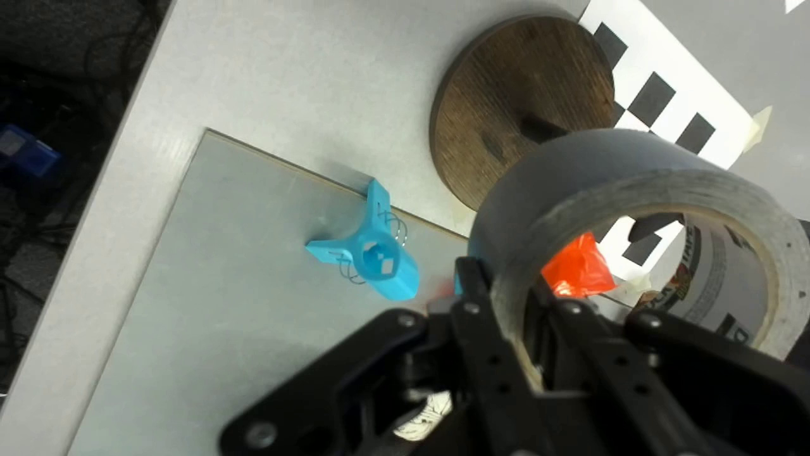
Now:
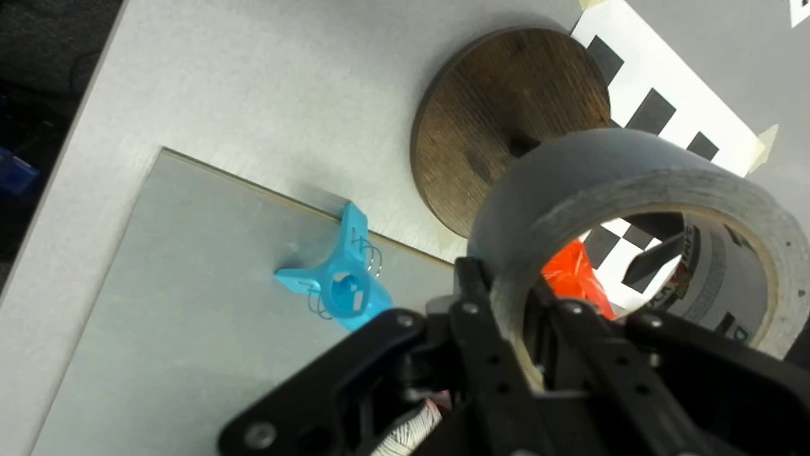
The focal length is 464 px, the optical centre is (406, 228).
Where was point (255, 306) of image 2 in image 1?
[286, 276]
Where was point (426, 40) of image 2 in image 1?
[446, 28]
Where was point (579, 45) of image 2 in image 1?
[587, 32]
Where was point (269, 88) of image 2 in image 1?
[303, 73]
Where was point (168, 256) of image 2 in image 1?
[210, 228]
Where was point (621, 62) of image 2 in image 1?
[625, 47]
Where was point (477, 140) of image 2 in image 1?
[491, 121]
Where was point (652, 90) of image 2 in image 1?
[653, 73]
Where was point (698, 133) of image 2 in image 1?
[696, 114]
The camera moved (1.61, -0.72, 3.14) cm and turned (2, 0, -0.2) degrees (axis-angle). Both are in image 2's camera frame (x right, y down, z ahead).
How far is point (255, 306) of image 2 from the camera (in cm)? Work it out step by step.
Same point in image 1: (286, 276)
Lens distortion: small
Without the rotation = (286, 276) rotated by (-2, 0, 0.2) degrees = (285, 292)
Shift in x = 285 - 255 = 30 px
Pixels from centre = 285 - 406 = -121 px
Depth = (focal length * move right - pixels from centre * move ahead) / shift = (464 * 1.61 - (-121) * 3.14) / 30 = (747.04 - (-379.94)) / 30 = 1126.98 / 30 = 37.6 cm
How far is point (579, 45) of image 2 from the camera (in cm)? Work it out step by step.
Same point in image 1: (587, 32)
Lens distortion: small
Without the rotation = (587, 32) rotated by (-2, 0, 0.2) degrees = (585, 51)
Shift in x = 585 - 579 = 6 px, too small to triangulate
Depth by eye ~ 35.3 cm
